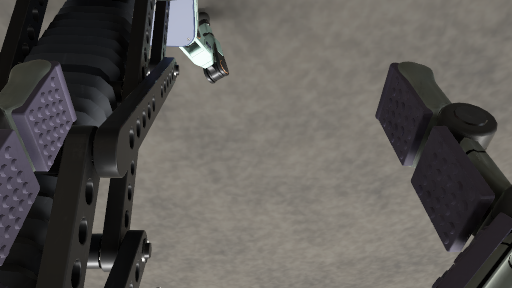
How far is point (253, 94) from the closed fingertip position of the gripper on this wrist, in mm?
1446

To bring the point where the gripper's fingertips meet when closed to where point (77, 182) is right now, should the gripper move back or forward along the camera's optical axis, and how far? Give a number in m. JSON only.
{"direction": "forward", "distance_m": 0.218}

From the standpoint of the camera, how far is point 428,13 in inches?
54.62

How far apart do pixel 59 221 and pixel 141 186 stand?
5.246 ft

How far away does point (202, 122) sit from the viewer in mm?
1654

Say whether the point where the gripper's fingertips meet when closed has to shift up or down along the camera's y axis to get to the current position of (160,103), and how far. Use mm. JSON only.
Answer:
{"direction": "up", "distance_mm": 45}

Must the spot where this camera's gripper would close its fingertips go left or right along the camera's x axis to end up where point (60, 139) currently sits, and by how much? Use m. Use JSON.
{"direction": "left", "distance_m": 0.052}

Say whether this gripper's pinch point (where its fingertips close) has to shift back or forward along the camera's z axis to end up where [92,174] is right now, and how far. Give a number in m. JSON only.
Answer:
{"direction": "forward", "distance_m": 0.249}

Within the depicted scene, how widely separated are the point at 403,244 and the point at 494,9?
1419 mm

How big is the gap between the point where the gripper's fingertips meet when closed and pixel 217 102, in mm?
1466

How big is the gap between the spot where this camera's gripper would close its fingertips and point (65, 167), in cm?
27.9

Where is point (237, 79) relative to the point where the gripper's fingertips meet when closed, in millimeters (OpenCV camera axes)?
(-61, -225, 1385)

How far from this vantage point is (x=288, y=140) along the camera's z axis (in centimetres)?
174.7

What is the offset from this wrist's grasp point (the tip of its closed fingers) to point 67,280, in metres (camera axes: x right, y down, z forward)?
(-0.144, 0.130, 0.188)

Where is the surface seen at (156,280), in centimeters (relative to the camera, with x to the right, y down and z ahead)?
(-60.7, 83.3, 246.1)

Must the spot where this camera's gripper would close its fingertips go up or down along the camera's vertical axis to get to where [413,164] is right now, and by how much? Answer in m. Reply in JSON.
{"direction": "down", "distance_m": 0.025}

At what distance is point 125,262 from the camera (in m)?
0.452

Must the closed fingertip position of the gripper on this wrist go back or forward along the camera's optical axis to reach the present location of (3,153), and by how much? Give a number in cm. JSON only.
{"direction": "back", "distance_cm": 4.2}

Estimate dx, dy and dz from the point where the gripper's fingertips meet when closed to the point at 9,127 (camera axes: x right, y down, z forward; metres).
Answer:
(-0.056, 0.015, -0.032)

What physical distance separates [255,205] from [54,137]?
193.4cm
